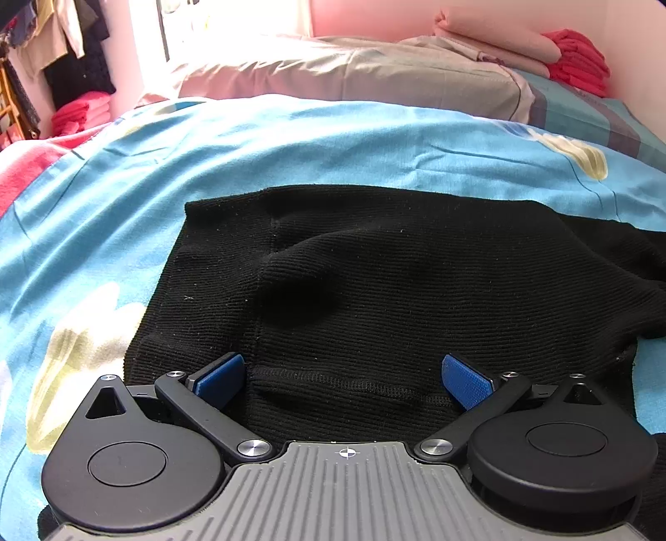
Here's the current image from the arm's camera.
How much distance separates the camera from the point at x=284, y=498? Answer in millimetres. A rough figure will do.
47mm.
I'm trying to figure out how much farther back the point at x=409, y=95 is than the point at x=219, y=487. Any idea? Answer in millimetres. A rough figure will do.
584mm.
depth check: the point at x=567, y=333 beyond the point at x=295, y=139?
No.
